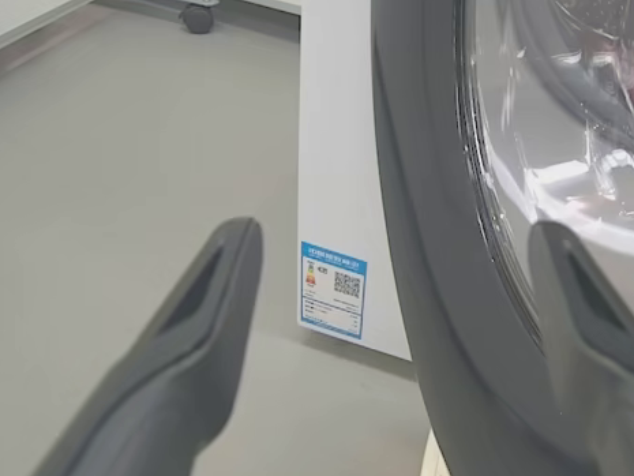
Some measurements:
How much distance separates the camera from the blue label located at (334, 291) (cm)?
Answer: 61.2 centimetres
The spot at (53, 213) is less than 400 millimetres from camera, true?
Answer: no
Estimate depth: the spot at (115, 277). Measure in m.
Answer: 0.736 metres
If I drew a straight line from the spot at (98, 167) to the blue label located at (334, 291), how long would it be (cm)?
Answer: 41.0 centimetres
